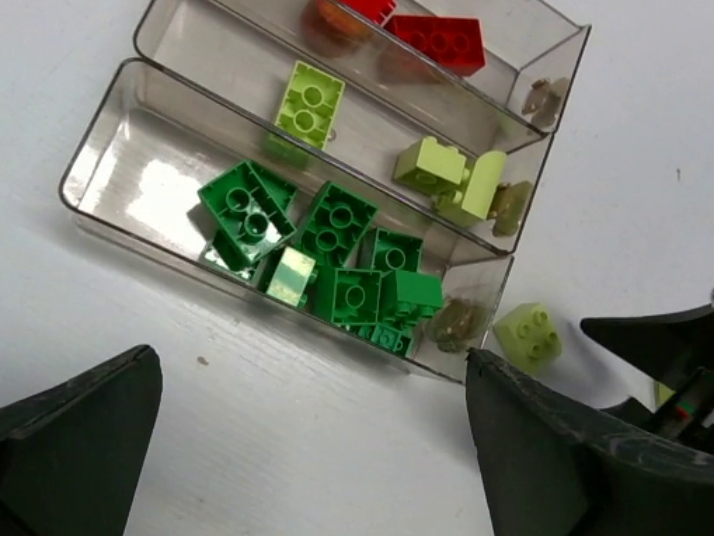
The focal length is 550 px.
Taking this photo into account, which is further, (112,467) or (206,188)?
(206,188)

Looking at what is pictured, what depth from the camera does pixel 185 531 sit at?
298 millimetres

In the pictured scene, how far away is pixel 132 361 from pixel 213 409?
19.4 cm

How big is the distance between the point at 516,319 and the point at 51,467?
32.9 cm

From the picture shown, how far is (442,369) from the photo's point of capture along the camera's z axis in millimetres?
325

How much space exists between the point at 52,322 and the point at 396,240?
20.0 centimetres

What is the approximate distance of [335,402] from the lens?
0.339 metres

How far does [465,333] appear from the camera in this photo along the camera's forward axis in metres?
0.319

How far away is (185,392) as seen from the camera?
30.6cm

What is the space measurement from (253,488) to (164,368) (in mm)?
88

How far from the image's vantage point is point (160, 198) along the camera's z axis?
1.017 feet

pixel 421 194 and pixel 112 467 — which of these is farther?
pixel 421 194

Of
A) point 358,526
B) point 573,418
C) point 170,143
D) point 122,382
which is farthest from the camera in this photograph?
point 358,526

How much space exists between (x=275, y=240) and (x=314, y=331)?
65 millimetres

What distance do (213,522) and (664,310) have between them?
1.238 ft

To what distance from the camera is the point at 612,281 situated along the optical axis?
0.433m

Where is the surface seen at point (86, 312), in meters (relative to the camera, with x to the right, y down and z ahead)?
(-0.147, 0.024, 0.290)

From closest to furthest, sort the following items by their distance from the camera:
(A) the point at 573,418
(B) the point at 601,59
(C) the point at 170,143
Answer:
(A) the point at 573,418 → (C) the point at 170,143 → (B) the point at 601,59

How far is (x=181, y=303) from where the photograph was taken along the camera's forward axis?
310 millimetres

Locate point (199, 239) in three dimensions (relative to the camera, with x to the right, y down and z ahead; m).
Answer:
(-0.091, -0.016, 0.316)

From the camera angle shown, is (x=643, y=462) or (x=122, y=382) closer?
(x=643, y=462)

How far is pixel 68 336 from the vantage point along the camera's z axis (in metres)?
0.286

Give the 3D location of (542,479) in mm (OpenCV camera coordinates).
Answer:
(32, 36, 94)
